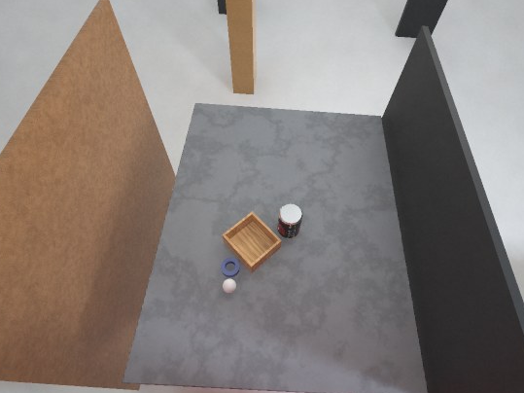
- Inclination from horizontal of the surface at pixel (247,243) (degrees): 0
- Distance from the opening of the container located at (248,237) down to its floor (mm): 52
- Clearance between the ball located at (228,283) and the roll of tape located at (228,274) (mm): 11
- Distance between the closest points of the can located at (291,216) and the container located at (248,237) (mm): 29
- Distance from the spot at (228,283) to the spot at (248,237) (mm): 168
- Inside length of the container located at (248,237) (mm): 123
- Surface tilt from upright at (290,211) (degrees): 90
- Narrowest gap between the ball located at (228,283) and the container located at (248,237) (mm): 56
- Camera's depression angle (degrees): 59
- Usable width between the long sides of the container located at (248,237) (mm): 109
